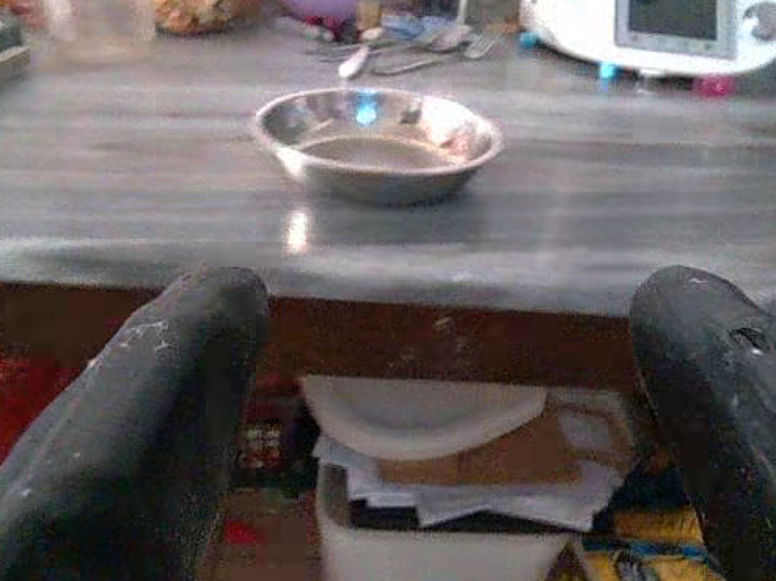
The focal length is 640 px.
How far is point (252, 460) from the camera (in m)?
0.992
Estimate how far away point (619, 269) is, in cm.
31.5
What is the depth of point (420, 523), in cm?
73.9
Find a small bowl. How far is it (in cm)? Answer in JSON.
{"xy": [377, 142], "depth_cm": 39.8}
